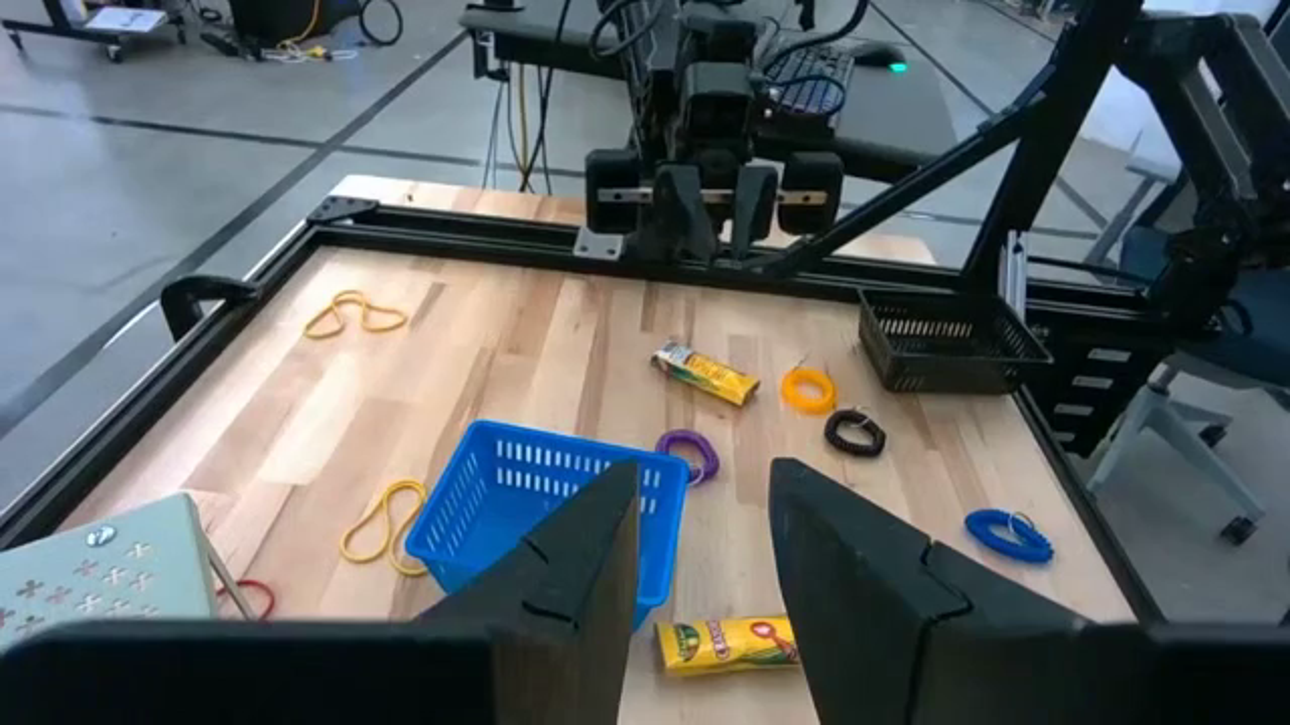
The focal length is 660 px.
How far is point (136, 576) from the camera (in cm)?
23.8
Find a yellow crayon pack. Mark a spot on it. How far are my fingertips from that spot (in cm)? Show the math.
Where the fingertips would meet: at (711, 483), depth ≈ 11.0 cm
Yellow crayon pack: at (714, 645), depth ≈ 37.8 cm
Forward = object depth − fingertip depth = 37.8 − 11.0 = 26.8 cm
Right of the fingertips ≈ 2.7 cm
Down from the fingertips ≈ 14.1 cm
Straight-line distance = √(forward² + right² + down²) = √(26.8² + 2.7² + 14.1²) = 30.4 cm
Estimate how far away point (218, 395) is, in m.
0.521
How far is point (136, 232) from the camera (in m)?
2.303
